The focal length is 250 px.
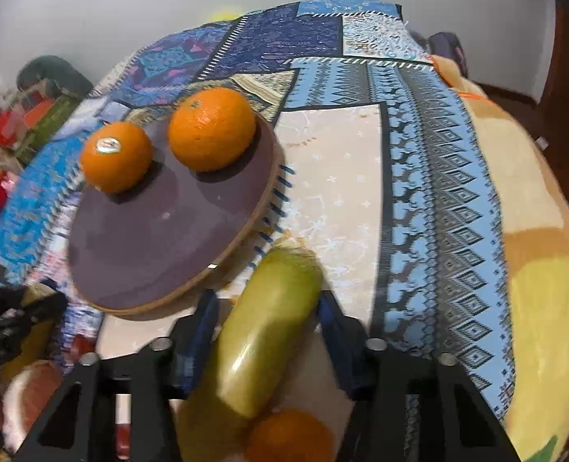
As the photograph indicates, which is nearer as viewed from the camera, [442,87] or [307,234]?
[307,234]

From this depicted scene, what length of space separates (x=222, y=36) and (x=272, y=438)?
1.773ft

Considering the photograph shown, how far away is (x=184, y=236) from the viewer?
149 mm

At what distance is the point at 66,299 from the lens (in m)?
0.139

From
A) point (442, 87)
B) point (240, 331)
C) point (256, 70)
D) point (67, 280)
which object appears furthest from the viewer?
point (256, 70)

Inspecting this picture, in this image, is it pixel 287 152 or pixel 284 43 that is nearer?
pixel 287 152

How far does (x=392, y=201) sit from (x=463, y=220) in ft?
0.160

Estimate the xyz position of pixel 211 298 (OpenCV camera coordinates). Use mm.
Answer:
(-32, 30, 103)

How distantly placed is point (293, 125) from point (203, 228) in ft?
0.373

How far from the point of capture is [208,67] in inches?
12.41

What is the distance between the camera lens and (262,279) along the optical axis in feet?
0.338

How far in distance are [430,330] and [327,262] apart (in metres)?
0.067

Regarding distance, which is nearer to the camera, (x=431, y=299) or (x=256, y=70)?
(x=431, y=299)

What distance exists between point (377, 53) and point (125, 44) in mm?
1349

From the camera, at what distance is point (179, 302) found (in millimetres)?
129

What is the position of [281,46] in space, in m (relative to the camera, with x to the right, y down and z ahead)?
(0.002, -0.268, 0.291)

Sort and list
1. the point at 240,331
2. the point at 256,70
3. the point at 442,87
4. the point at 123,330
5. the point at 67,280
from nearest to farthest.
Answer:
the point at 240,331 < the point at 123,330 < the point at 67,280 < the point at 442,87 < the point at 256,70

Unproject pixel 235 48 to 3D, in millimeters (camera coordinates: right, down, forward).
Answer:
(-74, -304, 328)

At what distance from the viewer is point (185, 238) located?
0.148m

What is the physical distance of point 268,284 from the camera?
101 mm

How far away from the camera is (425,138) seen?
0.507ft

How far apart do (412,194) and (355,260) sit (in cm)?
5.7

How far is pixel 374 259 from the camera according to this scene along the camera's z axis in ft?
0.414
